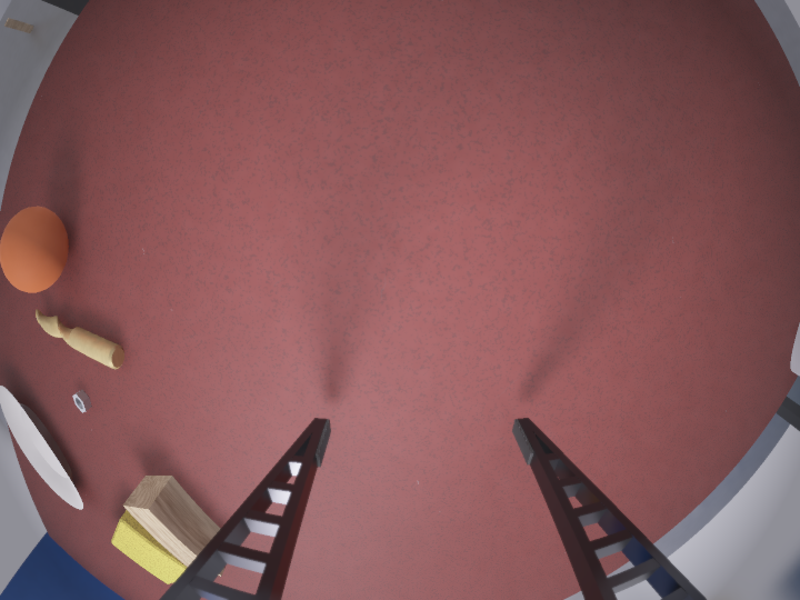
what in-plane offset gets the end effector aligned with the nut in the wrist cam view
Write numbers in words. Answer: twenty-one centimetres to the left and two centimetres down
Are your fingers closer to the ball or the sponge @ column 147, row 548? Answer: the ball
How far is the drill bit displaced sideways from the gripper fingers? Write numbers in words. Answer: seventeen centimetres to the left
What's the camera's distance to the block @ column 171, row 517? Write numbers in words. Answer: twelve centimetres
Find the distance between the drill bit and the camera. Write numbers in words. Answer: ten centimetres
